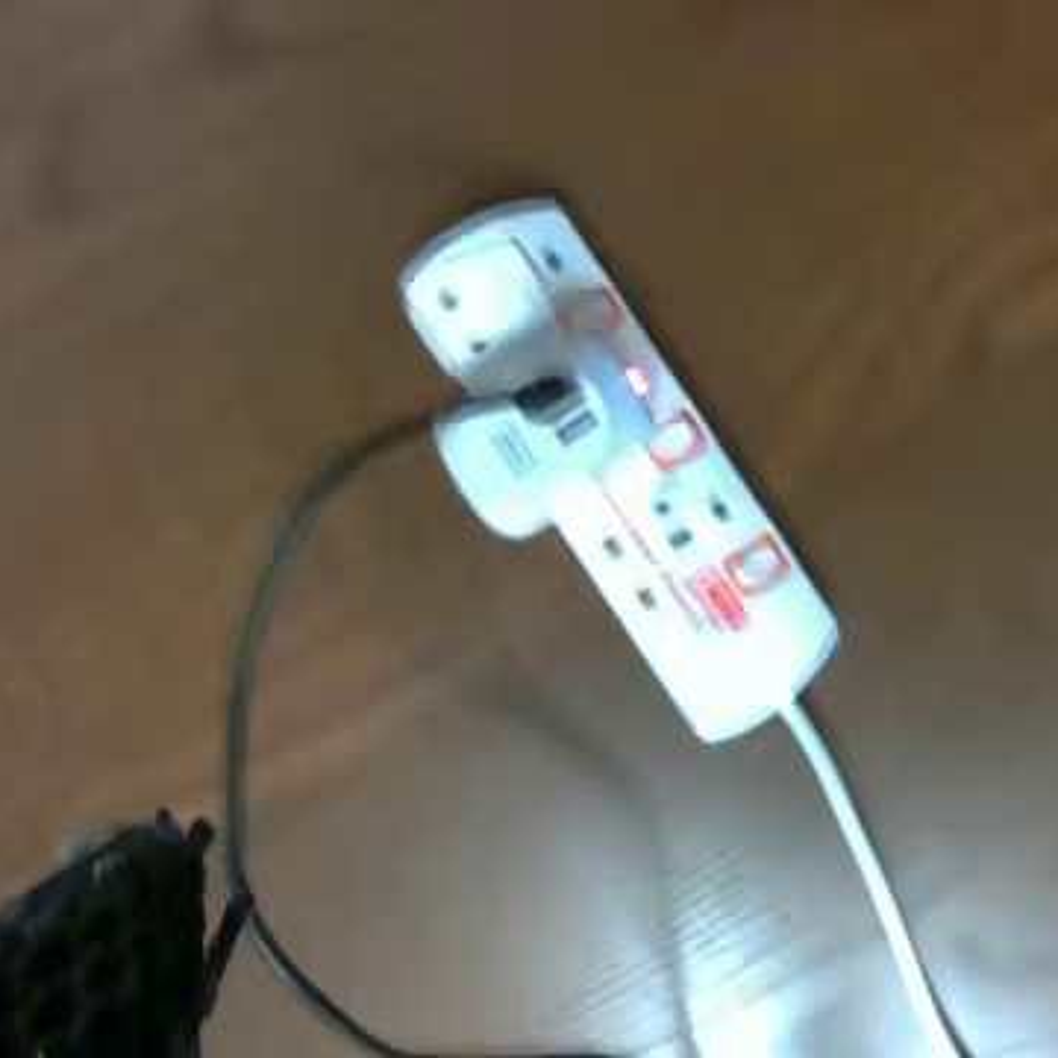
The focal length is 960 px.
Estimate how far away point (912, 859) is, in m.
0.369
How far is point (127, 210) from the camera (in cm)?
38.6
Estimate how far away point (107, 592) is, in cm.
39.6
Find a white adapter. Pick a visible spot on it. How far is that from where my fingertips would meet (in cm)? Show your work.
Where the fingertips would meet: pixel (638, 875), depth ~ 9.5 cm
White adapter: pixel (612, 468), depth ~ 32.3 cm
Ahead = object depth - fingertip depth = 32.3 - 9.5 = 22.8 cm
Right of the fingertips ~ -0.9 cm
Down from the fingertips ~ -5.4 cm
Distance = sqrt(ahead**2 + right**2 + down**2) = sqrt(22.8**2 + (-0.9)**2 + (-5.4)**2) = 23.4 cm
